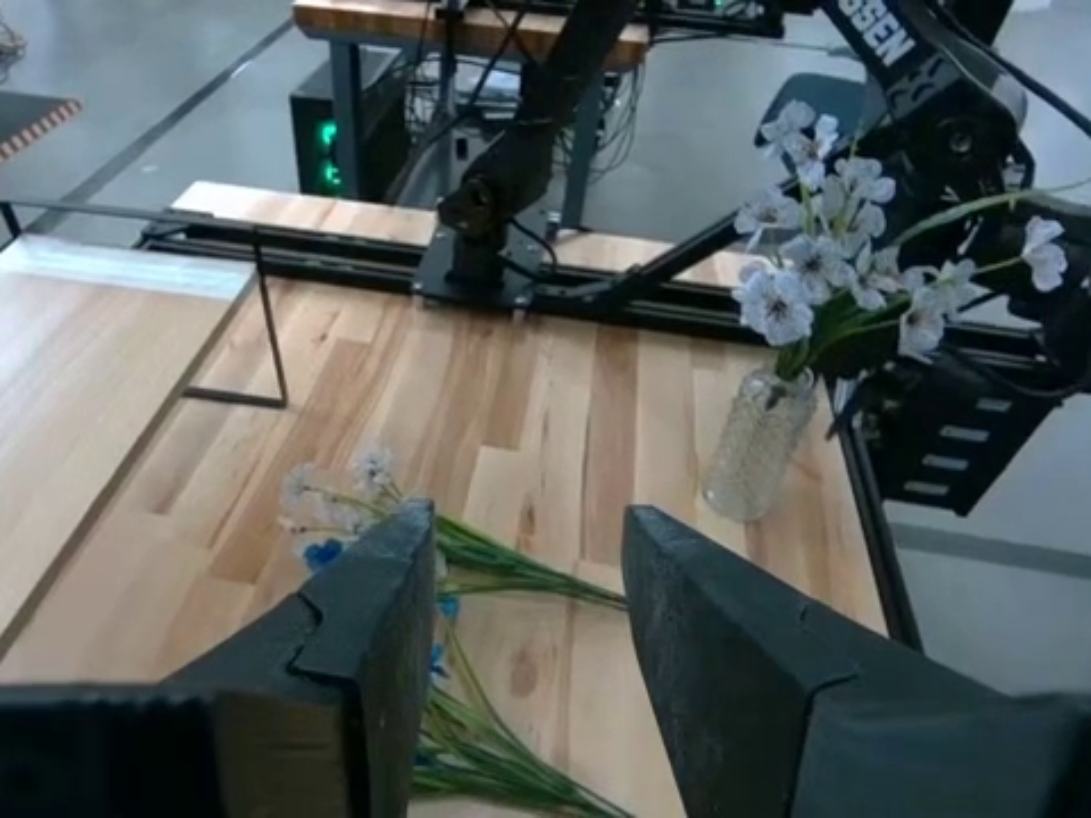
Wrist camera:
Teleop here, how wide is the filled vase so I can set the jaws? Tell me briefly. The breadth of the filled vase is about 5.7 centimeters.
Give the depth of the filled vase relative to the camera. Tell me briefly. From where the picture was taken, the filled vase is about 53.4 centimeters away.
